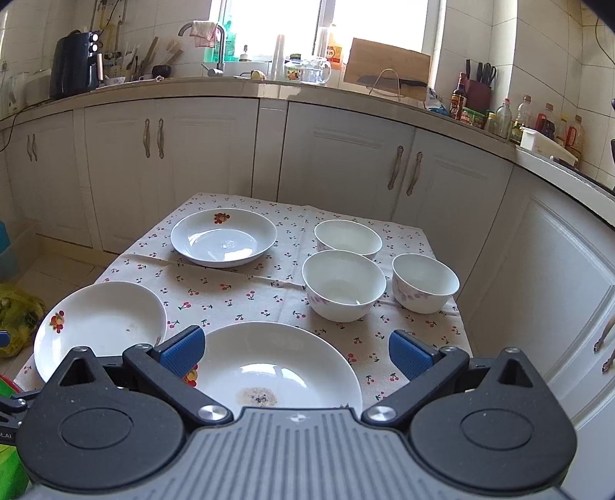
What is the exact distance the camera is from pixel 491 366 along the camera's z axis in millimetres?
69

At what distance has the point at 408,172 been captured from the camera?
79.0cm

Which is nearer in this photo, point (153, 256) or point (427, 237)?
point (153, 256)

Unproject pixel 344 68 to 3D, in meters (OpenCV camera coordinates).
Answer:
(0.202, -0.833, 1.002)

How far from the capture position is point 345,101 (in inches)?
26.32

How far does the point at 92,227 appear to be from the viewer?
106.4 centimetres

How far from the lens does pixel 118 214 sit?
39.80 inches

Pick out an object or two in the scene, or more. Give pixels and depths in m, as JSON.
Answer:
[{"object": "cloth-covered table", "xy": [231, 285], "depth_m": 0.401}, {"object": "stained plate", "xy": [277, 369], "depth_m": 0.285}]

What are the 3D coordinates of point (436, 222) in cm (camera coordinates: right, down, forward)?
(45.6, -13.6, 85.8)

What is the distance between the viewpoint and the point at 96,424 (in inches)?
1.65

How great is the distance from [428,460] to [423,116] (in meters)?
0.816

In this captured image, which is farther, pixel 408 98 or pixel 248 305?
pixel 408 98

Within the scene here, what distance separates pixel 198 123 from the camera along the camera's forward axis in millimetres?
787

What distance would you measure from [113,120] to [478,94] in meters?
1.466

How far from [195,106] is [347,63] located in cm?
65.7

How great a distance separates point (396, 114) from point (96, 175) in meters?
1.118

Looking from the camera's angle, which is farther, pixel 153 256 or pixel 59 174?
pixel 59 174

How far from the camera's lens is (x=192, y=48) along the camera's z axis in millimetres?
1016
